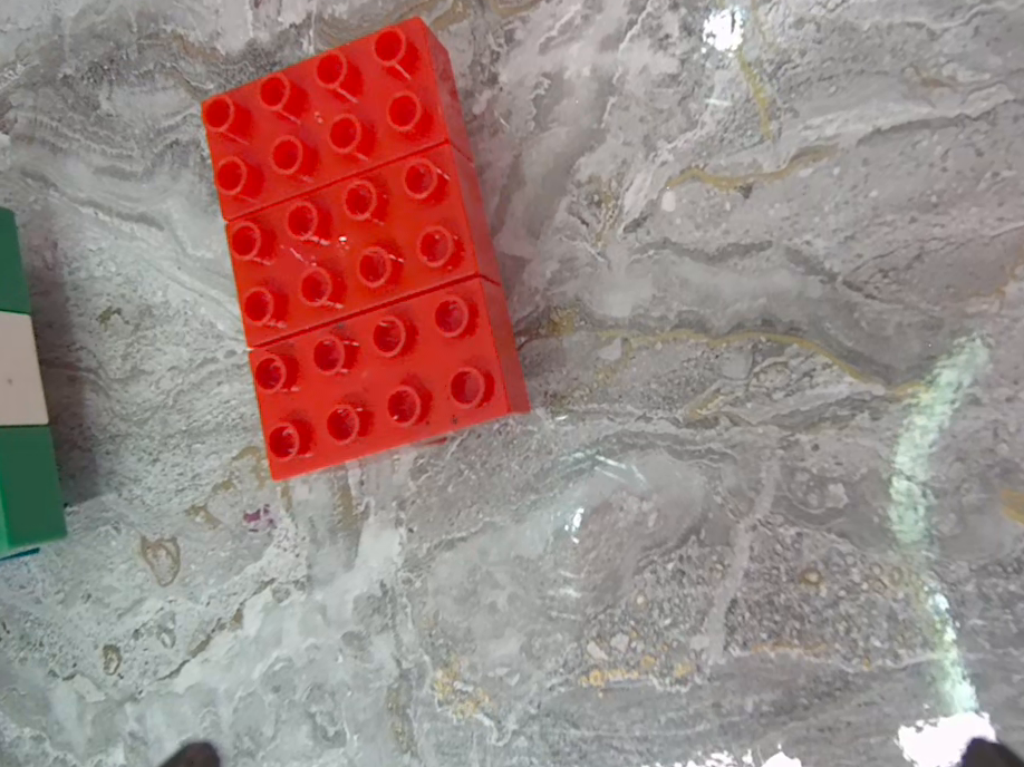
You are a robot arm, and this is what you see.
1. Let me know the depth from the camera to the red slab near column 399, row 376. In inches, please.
7.2
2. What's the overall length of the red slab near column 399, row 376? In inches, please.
2.6
